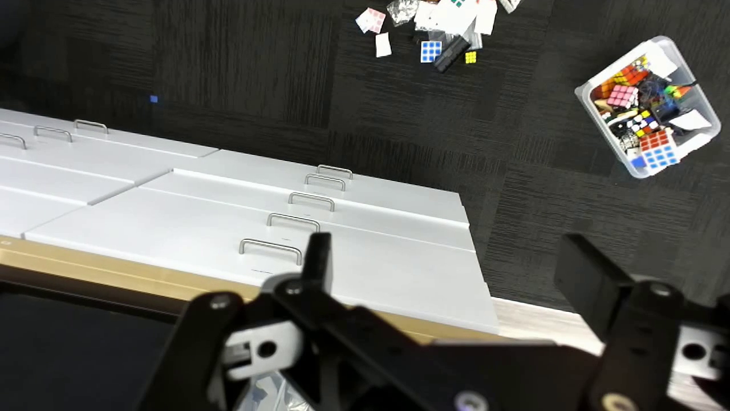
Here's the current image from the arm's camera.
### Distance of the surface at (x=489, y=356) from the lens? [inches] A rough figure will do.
4 inches.

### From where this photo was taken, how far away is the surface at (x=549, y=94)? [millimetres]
1312 millimetres.

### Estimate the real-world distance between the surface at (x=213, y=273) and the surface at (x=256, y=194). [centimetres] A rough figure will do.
41 centimetres.

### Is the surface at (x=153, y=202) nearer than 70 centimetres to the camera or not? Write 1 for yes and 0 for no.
0

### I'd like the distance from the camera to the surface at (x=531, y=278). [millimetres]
1513 millimetres.

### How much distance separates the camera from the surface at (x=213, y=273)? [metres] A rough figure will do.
0.67 metres.

